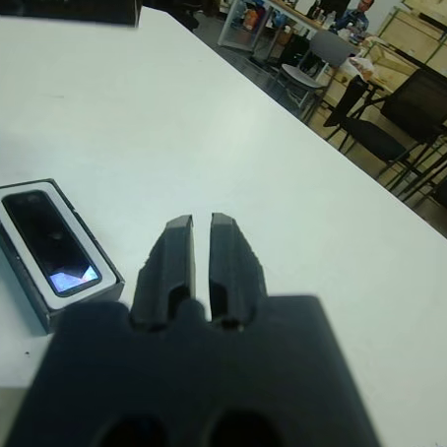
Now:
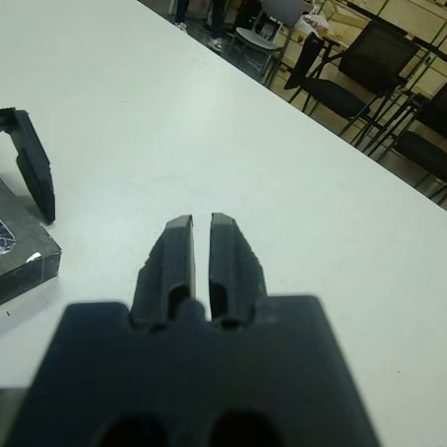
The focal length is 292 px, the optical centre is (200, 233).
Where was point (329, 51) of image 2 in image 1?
[372, 94]
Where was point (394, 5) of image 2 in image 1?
[443, 55]
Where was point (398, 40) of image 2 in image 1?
[444, 90]
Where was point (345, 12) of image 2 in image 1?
[392, 58]
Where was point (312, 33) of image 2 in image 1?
[357, 76]
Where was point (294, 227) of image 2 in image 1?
[339, 279]
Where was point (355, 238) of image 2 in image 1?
[398, 297]
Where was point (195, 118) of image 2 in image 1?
[248, 159]
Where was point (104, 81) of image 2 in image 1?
[169, 117]
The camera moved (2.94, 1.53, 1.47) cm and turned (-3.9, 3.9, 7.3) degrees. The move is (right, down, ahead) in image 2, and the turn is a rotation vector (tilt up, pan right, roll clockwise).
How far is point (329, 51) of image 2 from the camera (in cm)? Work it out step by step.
In image 1: (372, 94)
Lens distortion: small
Corrected for the turn = (372, 94) rotated by (3.9, -3.9, -7.3) degrees = (332, 54)
Parallax in x = 332 - 329 = 3 px, too small to triangulate
Estimated depth ≈ 208.4 cm
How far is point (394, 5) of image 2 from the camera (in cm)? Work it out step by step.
In image 1: (443, 55)
Lens distortion: too large to triangulate
Estimated depth ≈ 207.6 cm
